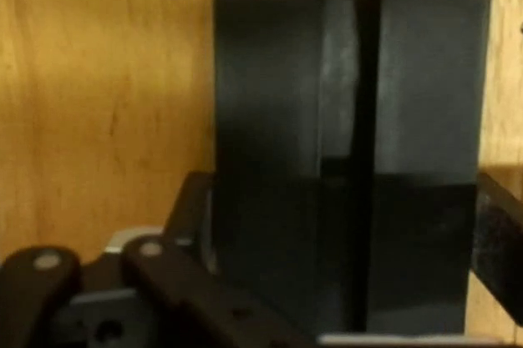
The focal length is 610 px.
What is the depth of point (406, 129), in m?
0.142
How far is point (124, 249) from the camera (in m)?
0.120
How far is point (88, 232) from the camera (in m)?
0.165
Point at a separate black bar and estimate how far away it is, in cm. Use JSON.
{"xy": [433, 19], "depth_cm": 13.8}
